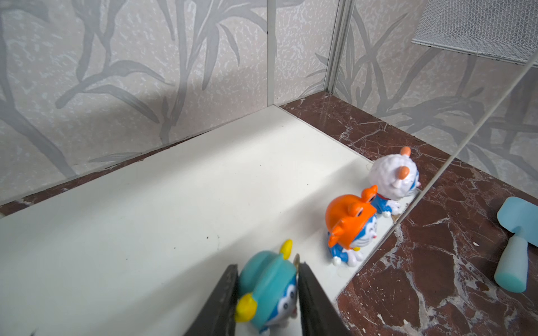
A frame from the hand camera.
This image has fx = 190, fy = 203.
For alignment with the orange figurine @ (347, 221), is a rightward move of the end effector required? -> yes
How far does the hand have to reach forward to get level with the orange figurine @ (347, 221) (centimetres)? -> Roughly 1.3 centimetres.
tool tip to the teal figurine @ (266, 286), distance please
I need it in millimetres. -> I'd put it at 22 millimetres.
